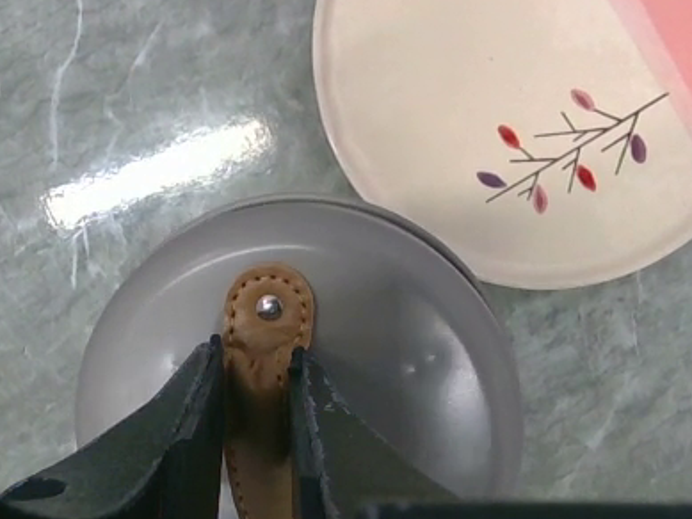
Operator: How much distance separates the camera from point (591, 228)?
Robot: About 325 mm.
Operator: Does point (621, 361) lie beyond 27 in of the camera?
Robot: No
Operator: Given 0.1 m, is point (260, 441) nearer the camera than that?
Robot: No
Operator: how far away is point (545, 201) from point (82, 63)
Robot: Roughly 219 mm.
